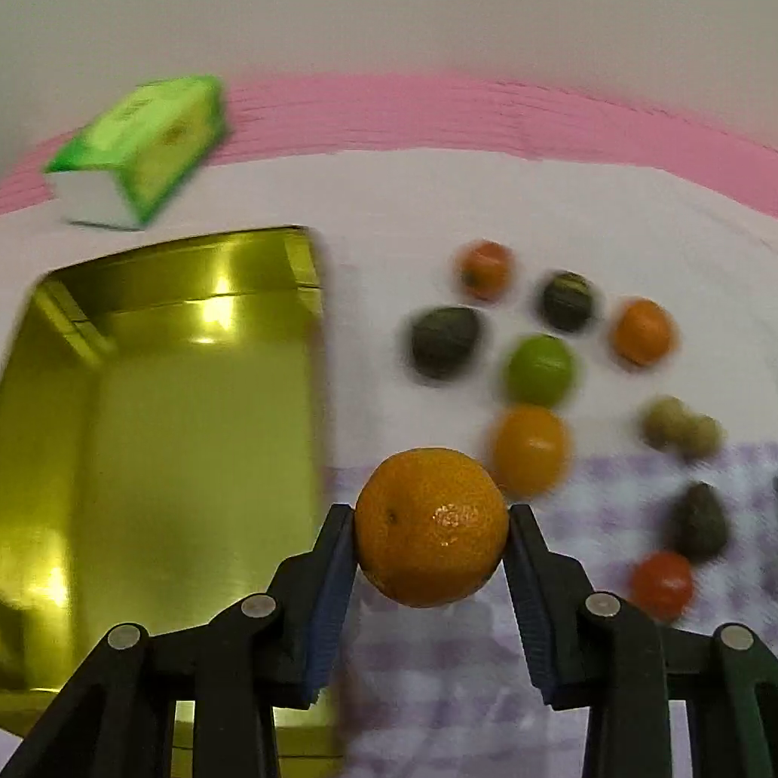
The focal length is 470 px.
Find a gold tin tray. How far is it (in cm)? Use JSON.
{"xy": [151, 459], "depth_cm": 19.6}
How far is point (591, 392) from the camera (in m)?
0.231
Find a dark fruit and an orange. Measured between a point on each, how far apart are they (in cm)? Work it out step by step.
Dark fruit: pixel (444, 337), depth ≈ 21.0 cm
Orange: pixel (432, 520), depth ≈ 10.0 cm
Offset in the image plane ≈ 5.4 cm
Depth offset = 21.0 − 10.0 = 11.0 cm
Total distance = √(offset in the image plane² + depth offset²) = √(5.4² + 11.0²) = 12.3 cm
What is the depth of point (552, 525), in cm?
19.8
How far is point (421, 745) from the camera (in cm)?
15.0
